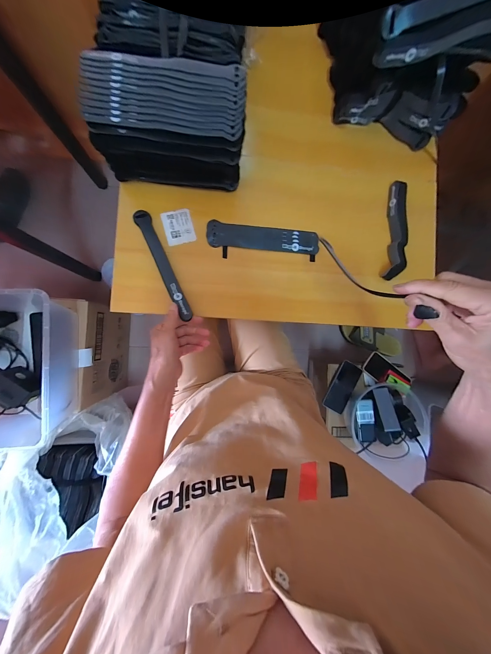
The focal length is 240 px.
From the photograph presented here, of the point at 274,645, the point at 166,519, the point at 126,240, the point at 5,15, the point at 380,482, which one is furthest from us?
the point at 5,15

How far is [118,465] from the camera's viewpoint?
12.63 inches

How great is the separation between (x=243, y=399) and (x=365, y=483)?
0.658ft

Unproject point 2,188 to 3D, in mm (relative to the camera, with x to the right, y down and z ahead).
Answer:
(-850, -486, 824)

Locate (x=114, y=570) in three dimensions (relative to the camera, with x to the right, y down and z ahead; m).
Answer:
(-0.102, 0.190, 0.183)

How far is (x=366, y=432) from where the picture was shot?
725mm

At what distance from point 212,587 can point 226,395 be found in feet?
0.808

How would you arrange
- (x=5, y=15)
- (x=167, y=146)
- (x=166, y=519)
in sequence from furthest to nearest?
(x=5, y=15)
(x=167, y=146)
(x=166, y=519)

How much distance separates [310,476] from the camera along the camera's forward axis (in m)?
0.224

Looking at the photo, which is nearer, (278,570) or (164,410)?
(278,570)

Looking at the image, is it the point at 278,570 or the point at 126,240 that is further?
the point at 126,240

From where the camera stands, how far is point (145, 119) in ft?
0.985

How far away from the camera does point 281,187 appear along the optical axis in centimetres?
63.4

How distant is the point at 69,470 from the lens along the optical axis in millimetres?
610

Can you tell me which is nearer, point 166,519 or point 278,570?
point 278,570

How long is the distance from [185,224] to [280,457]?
0.383 metres

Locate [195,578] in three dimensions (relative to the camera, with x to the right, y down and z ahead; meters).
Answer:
(-0.033, 0.165, 0.155)

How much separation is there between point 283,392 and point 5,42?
891 mm

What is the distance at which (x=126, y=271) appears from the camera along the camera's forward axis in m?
0.398

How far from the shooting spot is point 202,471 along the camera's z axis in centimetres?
23.4

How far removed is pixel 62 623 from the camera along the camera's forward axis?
0.576 feet

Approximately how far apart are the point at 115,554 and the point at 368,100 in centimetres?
68.4

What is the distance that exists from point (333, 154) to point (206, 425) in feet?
2.155
